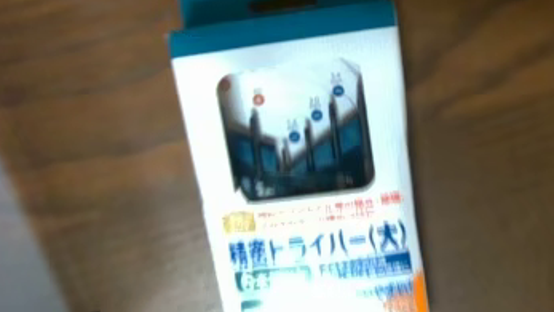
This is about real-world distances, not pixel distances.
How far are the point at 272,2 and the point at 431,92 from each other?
6.8 centimetres

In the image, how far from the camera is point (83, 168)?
0.709 ft

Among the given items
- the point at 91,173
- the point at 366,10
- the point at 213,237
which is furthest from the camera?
the point at 91,173

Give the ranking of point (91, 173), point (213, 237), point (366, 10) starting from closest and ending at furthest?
point (366, 10)
point (213, 237)
point (91, 173)

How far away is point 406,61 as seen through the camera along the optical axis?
0.193 meters

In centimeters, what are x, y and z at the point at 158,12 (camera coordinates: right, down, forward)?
(-4.3, -5.3, 20.2)

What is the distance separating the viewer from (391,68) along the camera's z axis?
0.171 metres

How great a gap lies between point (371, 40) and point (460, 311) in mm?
118

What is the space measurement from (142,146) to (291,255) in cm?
7.3

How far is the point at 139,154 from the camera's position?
212 millimetres

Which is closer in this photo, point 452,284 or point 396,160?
point 396,160

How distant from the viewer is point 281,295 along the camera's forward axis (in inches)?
7.49

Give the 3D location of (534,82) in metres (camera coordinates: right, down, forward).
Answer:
(0.098, -0.028, 0.188)

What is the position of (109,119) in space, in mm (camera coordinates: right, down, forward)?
(-63, -14, 211)

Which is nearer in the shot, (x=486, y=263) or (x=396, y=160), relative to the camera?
(x=396, y=160)

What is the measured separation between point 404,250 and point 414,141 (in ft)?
0.143

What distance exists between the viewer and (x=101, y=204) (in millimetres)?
218

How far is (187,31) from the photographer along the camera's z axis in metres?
0.181

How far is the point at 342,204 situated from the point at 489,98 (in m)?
0.071

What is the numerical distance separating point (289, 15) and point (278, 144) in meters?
0.045

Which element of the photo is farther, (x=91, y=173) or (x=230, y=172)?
(x=91, y=173)

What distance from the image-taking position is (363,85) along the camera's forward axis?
6.84 inches

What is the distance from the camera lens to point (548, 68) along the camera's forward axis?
0.610ft
